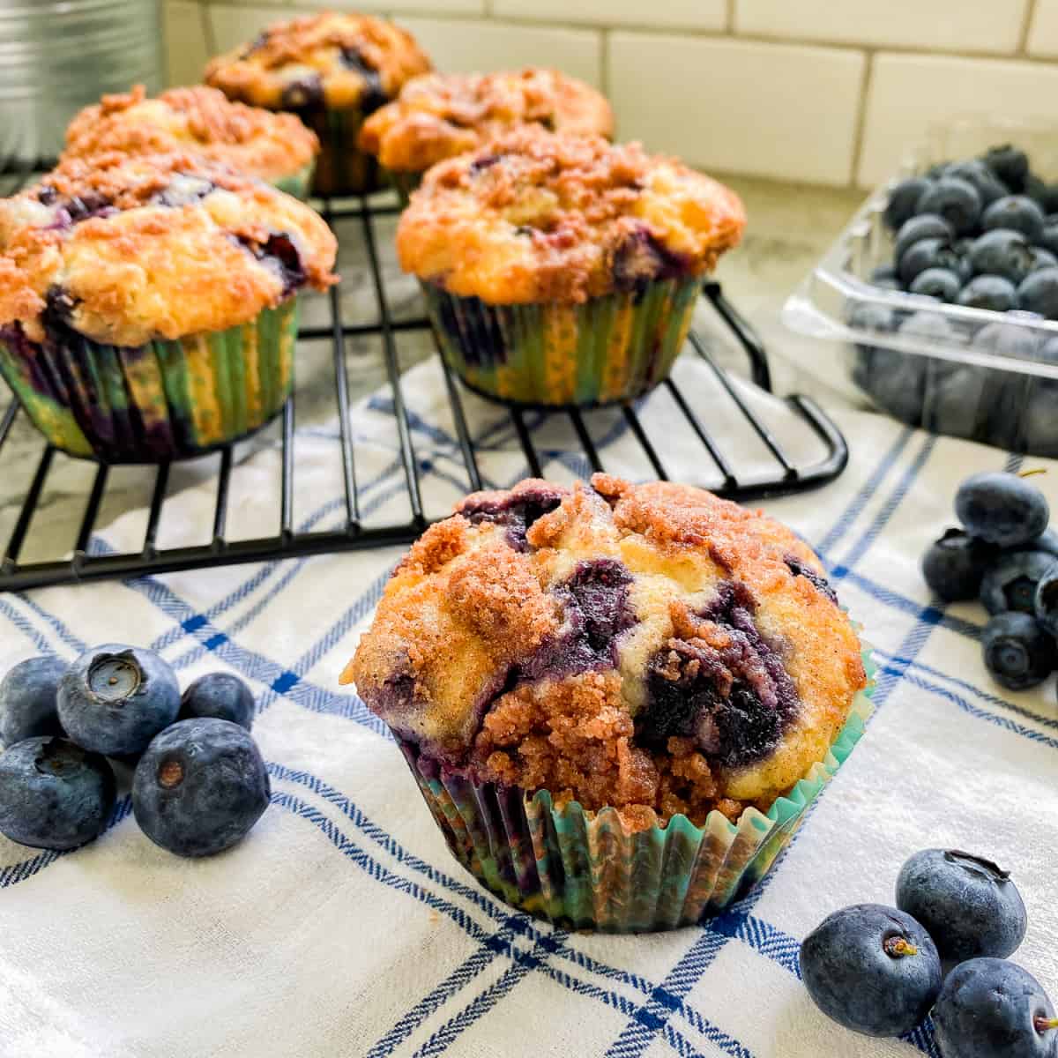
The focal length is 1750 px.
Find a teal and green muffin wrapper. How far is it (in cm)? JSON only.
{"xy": [618, 858], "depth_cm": 25.0}
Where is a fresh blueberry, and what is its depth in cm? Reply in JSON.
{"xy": [872, 969], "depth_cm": 24.1}
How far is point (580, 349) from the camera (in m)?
0.373
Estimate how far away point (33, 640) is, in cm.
31.4
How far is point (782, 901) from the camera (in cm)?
26.7
